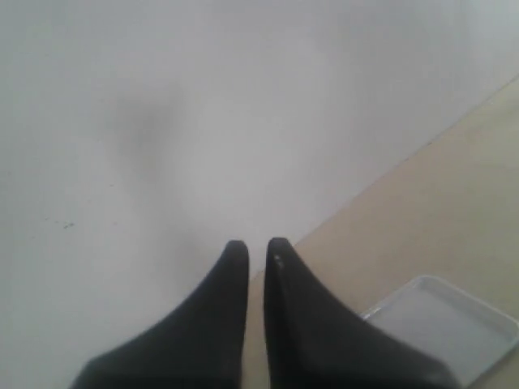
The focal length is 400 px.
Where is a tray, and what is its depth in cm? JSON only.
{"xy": [454, 325], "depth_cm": 60.6}
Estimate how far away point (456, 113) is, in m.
1.142
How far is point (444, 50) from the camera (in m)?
1.055
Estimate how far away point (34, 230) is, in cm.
62.9
